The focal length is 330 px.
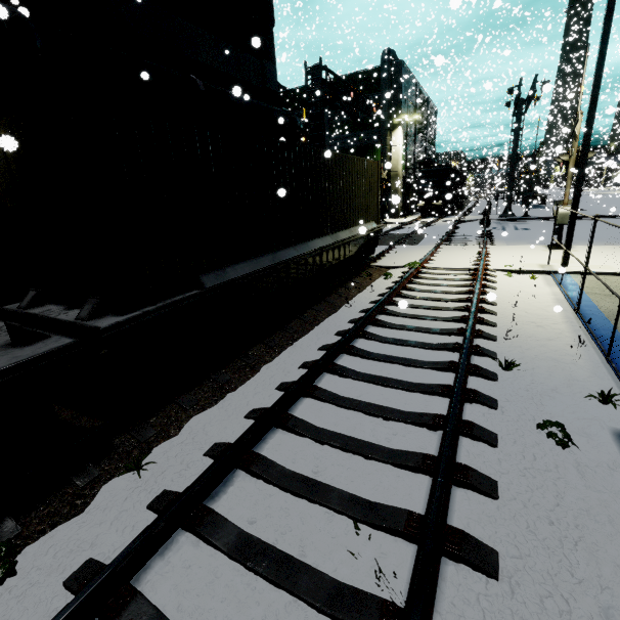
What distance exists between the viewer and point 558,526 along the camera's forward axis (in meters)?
2.95

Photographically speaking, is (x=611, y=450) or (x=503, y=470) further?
(x=611, y=450)

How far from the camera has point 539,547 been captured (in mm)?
2762

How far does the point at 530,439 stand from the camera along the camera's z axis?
391 cm

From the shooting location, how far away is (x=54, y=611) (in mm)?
2441

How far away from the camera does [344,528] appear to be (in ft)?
9.67

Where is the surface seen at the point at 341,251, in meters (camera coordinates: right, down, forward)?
(1.03, -1.96, 10.90)

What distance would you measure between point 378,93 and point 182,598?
4042 cm

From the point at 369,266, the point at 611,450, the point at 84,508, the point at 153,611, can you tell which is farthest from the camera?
the point at 369,266

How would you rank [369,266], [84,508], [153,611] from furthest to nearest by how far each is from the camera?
[369,266] > [84,508] > [153,611]

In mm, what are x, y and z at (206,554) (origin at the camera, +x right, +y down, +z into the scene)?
(-890, 2085, 2799)

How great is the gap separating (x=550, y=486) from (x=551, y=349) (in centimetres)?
359

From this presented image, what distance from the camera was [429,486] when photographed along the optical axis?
10.7 feet

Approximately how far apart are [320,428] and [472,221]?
97.2 ft

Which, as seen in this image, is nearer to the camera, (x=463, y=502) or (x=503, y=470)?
(x=463, y=502)

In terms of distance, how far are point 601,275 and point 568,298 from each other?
3.18m

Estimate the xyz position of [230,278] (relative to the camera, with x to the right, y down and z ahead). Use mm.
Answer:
(-1478, -579, 6045)

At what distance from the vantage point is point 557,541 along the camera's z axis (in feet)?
9.22

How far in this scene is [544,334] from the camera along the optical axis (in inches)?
265

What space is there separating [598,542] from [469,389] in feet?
6.61

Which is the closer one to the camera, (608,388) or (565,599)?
(565,599)

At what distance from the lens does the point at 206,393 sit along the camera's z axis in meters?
5.31

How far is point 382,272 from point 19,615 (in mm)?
12089
